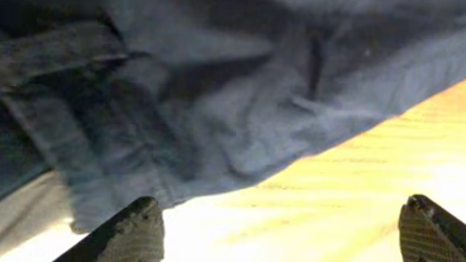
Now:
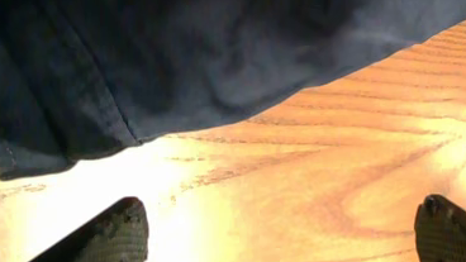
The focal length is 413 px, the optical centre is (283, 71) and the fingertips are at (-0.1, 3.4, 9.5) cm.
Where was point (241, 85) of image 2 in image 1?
[250, 157]
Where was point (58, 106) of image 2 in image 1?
[119, 178]
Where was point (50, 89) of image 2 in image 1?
[114, 165]
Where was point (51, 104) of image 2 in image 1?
[114, 176]
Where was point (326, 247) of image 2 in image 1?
out of view
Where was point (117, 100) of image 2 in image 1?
[159, 171]
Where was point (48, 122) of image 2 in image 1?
[112, 189]
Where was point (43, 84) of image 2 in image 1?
[110, 162]
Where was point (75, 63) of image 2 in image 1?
[132, 146]
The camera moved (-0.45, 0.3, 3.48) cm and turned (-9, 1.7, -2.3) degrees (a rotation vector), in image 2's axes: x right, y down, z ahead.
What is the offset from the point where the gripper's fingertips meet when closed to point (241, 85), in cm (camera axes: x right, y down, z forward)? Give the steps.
Match in image 1: (250, 157)
Lens distortion: small
With the camera's turn undone = (250, 157) rotated by (9, -1.7, 2.3) degrees = (236, 89)
Shift in x = 236 - 241 = -5 px, too small to triangulate
Estimated depth ≈ 11.6 cm
Right of the camera = (x - centre x) × depth / focal length = (241 - 283) × 11.6 / 413 = -1.2 cm
Down from the camera = (y - centre y) × depth / focal length = (85 - 71) × 11.6 / 413 = 0.4 cm
From the fingertips = (right, down, depth) - fingertips = (-1.2, 0.4, 11.6) - (-0.1, 3.4, 9.5) = (-1.1, -3.0, 2.1) cm
Between the fingers? no
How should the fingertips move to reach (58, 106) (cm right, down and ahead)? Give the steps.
Match in image 1: (119, 178)
Lens distortion: small
With the camera's turn undone = (119, 178) rotated by (9, -1.7, 2.3) degrees = (106, 105)
Shift in x = 106 - 58 = 48 px
Pixels from centre = 106 - 283 = -177 px
Depth = (focal length × move right - pixels from centre × move ahead) / shift = (413 × (-0.45) - (-177) × 3.48) / 48 = (-185.85 - (-615.96)) / 48 = 430.11 / 48 = 9.0 cm
Right of the camera = (x - centre x) × depth / focal length = (58 - 283) × 9.0 / 413 = -4.9 cm
Down from the camera = (y - centre y) × depth / focal length = (106 - 71) × 9.0 / 413 = 0.8 cm
From the fingertips = (right, down, depth) - fingertips = (-4.9, 0.8, 9.0) - (-0.1, 3.4, 9.5) = (-4.8, -2.6, -0.5) cm
Between the fingers? no
